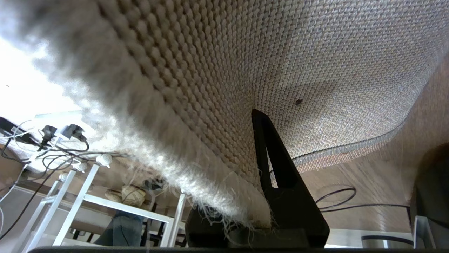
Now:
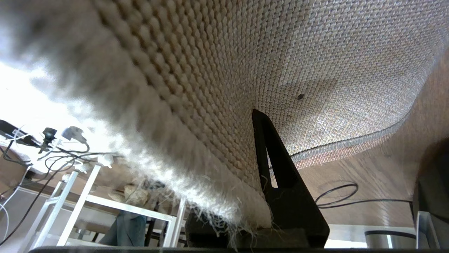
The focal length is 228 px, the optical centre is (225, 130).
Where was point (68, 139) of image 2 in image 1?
[68, 137]
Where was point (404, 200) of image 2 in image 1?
[402, 205]
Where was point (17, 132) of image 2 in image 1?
[16, 130]
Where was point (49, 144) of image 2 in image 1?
[48, 142]
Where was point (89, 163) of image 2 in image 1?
[87, 162]
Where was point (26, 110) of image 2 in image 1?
[26, 108]
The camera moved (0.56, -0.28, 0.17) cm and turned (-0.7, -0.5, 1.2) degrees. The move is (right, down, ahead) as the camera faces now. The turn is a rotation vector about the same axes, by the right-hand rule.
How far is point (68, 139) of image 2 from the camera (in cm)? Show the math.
Same point in image 1: (68, 137)
Lens distortion: small
With the camera's turn undone = (68, 137) rotated by (0.7, 0.5, -1.2) degrees = (71, 137)
Shift in x = 71 - 68 = 3 px, too small to triangulate
Depth by eye ≈ 56.4 cm
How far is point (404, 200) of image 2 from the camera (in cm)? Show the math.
Same point in image 1: (402, 205)
Lens distortion: small
With the camera's turn undone = (402, 205) rotated by (0.7, 0.5, -1.2) degrees = (406, 199)
Shift in x = 406 - 404 = 2 px, too small to triangulate
Depth by eye ≈ 65.8 cm
